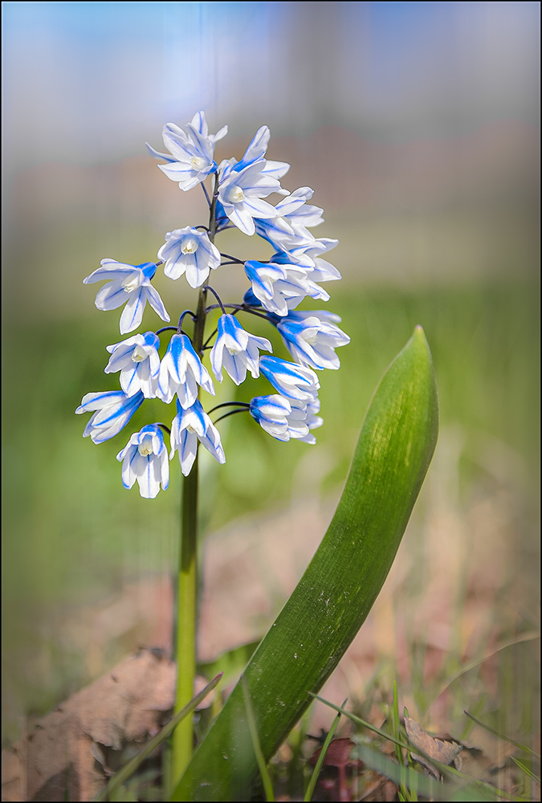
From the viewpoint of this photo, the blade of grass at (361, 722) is 168 millimeters away.
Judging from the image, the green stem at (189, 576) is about 147 millimeters long.
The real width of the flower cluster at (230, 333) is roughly 61 millimeters.
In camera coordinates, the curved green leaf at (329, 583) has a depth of 170 millimeters.
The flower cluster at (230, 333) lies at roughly 166 millimeters from the camera.
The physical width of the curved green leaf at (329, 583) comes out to 16 millimeters.
